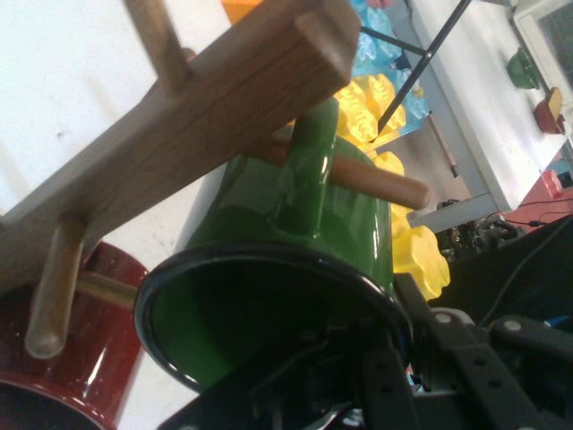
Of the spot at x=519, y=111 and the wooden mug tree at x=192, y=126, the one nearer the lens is the wooden mug tree at x=192, y=126.
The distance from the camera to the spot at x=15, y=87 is 0.41m.
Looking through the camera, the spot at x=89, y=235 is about 0.19m away.
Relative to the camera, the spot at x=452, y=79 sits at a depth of 1.31m.
